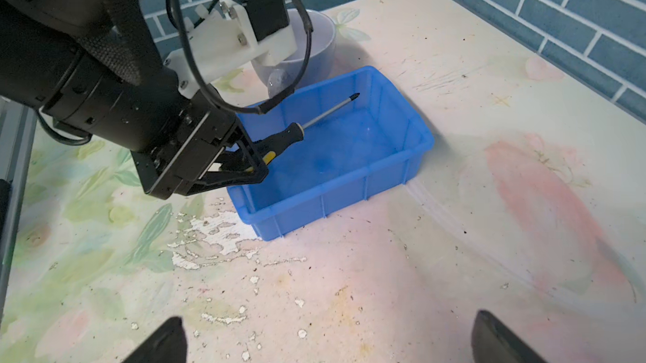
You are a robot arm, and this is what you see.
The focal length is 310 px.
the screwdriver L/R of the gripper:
Left
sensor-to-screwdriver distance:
10.9 inches
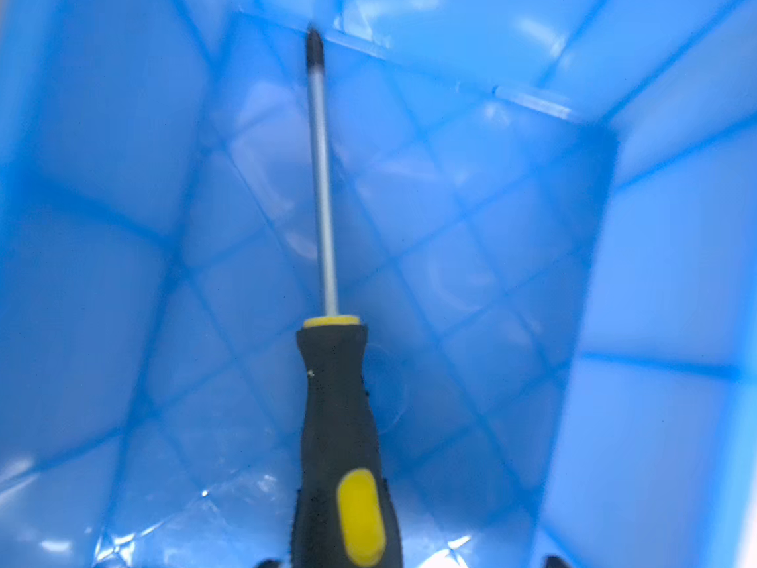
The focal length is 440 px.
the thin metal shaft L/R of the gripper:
Left
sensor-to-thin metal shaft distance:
4.7 inches
